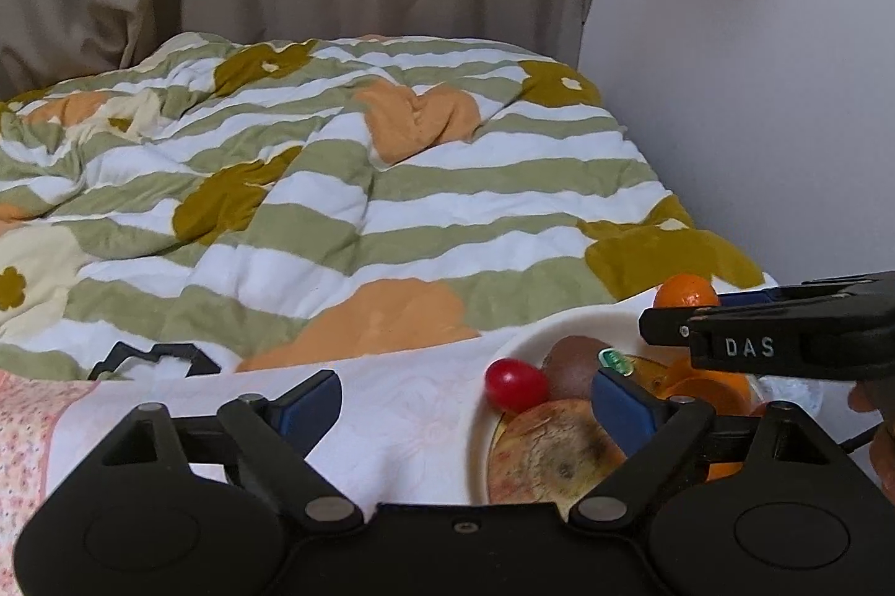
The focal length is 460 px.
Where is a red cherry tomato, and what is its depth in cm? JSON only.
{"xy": [517, 386], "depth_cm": 21.4}
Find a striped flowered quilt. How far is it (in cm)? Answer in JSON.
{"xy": [269, 205], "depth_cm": 53.0}
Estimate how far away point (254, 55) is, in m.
0.884
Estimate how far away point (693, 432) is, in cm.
8.3
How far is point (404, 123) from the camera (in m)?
0.714
